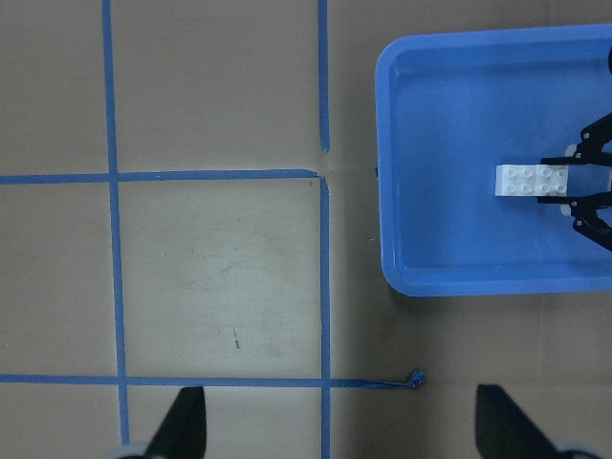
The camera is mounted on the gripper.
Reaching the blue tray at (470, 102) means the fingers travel 6.2 in to the right, 6.2 in up and 13.1 in forward.
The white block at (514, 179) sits 18.0 in from the camera.
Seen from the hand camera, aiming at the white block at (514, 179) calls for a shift up.
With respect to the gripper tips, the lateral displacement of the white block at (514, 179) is 7.8 in to the right.
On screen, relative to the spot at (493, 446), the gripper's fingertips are higher.
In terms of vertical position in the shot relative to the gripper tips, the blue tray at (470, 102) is further up.
